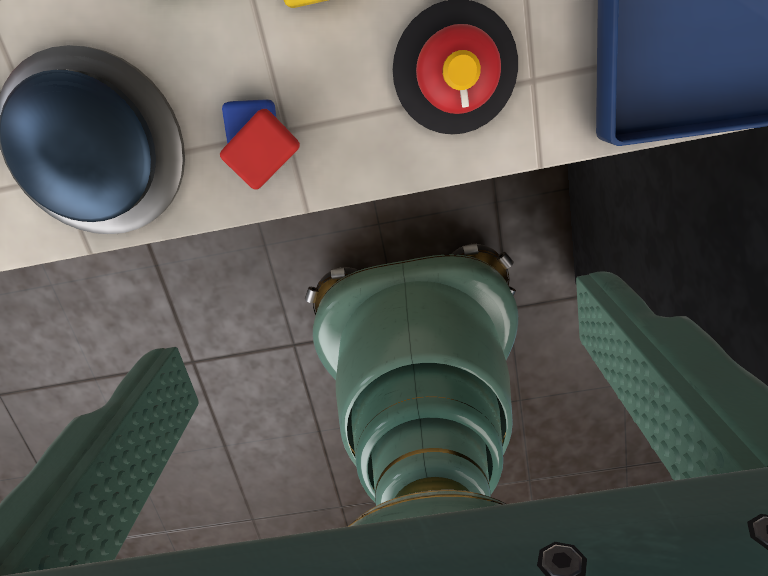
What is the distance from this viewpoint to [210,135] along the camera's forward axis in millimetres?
442

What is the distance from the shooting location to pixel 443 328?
0.986 meters

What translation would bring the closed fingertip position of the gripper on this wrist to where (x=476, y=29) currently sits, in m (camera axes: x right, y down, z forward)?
(0.066, -0.196, 0.225)

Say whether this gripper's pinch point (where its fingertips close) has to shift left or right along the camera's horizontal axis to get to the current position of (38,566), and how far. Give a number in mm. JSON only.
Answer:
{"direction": "left", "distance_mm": 56}

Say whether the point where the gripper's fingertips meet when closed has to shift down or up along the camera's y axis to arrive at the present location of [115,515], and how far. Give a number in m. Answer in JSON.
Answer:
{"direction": "down", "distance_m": 0.032}

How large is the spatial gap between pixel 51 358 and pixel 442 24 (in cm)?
156.6

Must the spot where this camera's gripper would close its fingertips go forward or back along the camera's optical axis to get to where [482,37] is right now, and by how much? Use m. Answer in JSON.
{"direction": "forward", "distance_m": 0.223}

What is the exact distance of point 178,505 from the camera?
68.74 inches

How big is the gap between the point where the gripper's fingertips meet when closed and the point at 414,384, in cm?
75.2

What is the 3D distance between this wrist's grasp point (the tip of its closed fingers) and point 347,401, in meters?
0.827

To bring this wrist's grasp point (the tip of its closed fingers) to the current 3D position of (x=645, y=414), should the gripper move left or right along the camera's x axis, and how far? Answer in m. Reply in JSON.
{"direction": "right", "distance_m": 0.055}

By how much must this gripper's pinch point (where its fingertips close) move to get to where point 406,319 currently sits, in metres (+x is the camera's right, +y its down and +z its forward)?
(0.044, 0.044, 0.860)

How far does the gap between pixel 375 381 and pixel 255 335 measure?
0.657 meters

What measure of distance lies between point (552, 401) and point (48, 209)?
4.677 feet

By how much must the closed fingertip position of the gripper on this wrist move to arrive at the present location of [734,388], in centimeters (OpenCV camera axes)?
(6.1, 0.1, -6.1)

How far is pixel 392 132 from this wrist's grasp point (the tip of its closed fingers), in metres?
0.320

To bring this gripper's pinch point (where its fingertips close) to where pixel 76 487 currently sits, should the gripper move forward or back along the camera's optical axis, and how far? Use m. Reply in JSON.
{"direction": "back", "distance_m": 0.049}

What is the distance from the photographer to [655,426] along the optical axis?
10.4 cm

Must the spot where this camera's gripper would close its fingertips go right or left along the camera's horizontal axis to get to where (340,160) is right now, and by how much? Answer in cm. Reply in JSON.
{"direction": "left", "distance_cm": 3.4}

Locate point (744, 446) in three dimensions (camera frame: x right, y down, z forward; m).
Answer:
(0.053, 0.023, 0.080)
